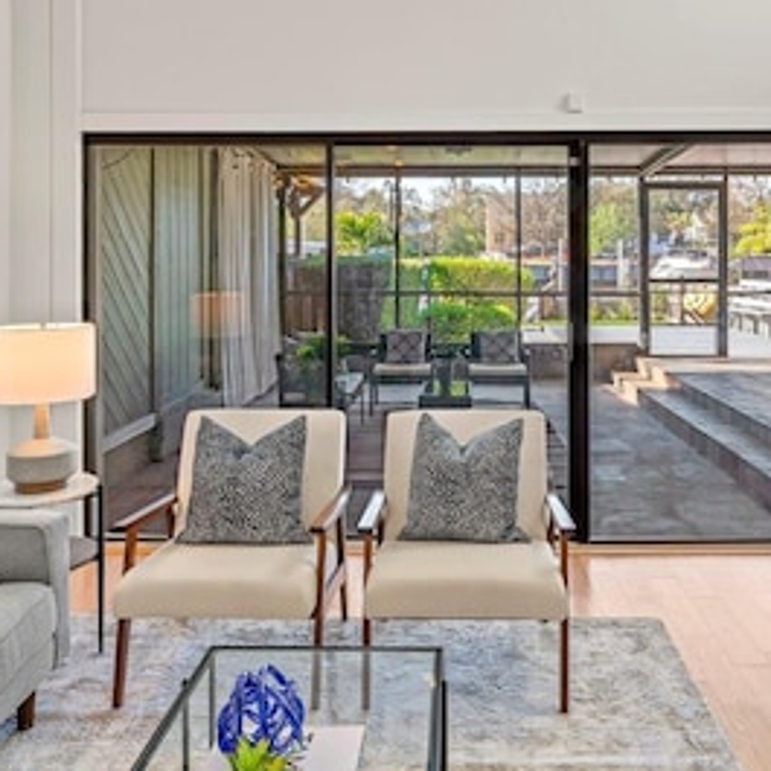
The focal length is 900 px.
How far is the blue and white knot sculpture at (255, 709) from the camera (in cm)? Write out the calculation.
Opposite edges: (217, 715), (306, 715)
Physical span ≈ 18.2 cm
Apparent span = 306 - 217 = 89 px
Distance from the camera = focal length · physical span / apparent span = 900 · 18.2 / 89 = 184.0 cm
